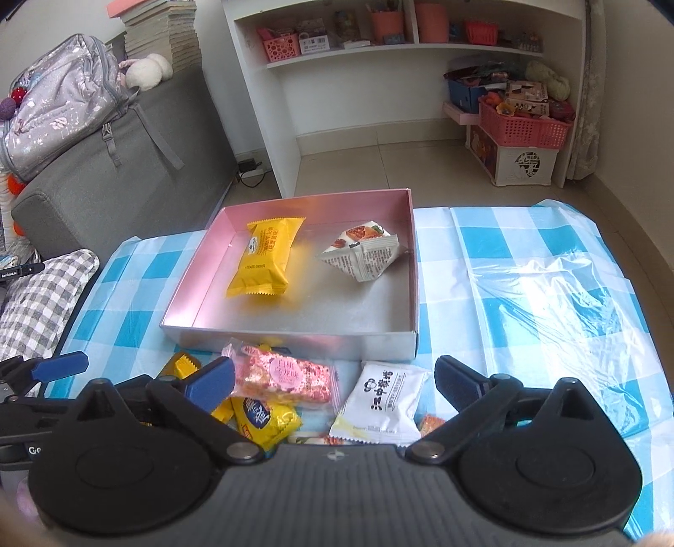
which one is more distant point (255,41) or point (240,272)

point (255,41)

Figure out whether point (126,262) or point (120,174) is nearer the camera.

point (126,262)

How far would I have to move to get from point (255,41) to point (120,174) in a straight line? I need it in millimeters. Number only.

545

